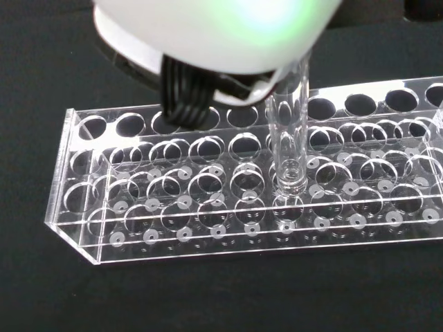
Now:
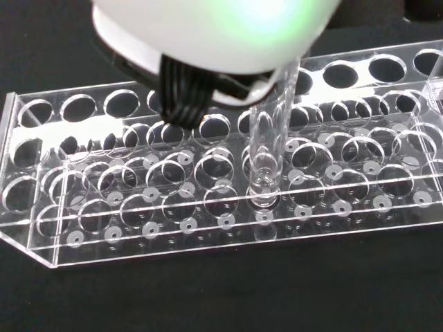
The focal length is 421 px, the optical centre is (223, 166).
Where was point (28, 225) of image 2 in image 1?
[80, 225]
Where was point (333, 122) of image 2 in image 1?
[351, 143]
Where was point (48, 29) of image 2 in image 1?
[93, 49]
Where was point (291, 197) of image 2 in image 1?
[311, 210]
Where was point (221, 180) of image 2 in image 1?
[248, 191]
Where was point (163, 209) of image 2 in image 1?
[198, 216]
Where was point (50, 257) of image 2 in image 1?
[95, 255]
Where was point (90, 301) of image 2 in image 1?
[129, 295]
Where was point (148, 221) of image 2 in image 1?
[185, 226]
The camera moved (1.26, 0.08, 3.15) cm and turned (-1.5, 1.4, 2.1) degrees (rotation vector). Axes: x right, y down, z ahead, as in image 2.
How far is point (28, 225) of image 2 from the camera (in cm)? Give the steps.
Match in image 1: (80, 225)
Lens distortion: small
Without the rotation = (80, 225) rotated by (1.5, -1.4, -2.1) degrees = (71, 220)
Disparity in x = 71 − 28 = 43 px
Pixels from centre = 71 − 223 = -152 px
Depth = (focal length × move right − pixels from centre × move ahead) ÷ disparity = (421 × 1.26 − (-152) × 3.15) ÷ 43 = (530.46 − (-478.8)) ÷ 43 = 1009.26 ÷ 43 = 23.5 cm
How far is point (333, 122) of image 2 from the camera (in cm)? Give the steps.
Match in image 1: (351, 143)
Lens distortion: small
Without the rotation = (351, 143) rotated by (1.5, -1.4, -2.1) degrees = (339, 128)
Disparity in x = 339 − 333 = 6 px, too small to triangulate
Depth by eye ≈ 27.0 cm
